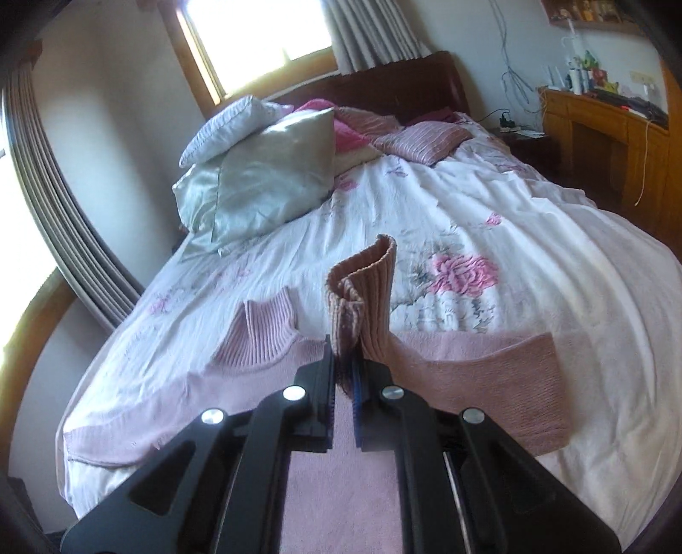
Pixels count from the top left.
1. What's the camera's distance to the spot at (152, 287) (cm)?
approximately 86 centimeters
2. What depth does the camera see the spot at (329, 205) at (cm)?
approximately 77 centimeters
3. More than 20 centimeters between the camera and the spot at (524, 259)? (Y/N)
Y
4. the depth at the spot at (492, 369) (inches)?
approximately 10 inches
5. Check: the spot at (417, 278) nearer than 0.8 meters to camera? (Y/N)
Y
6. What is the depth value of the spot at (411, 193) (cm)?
approximately 68 centimeters
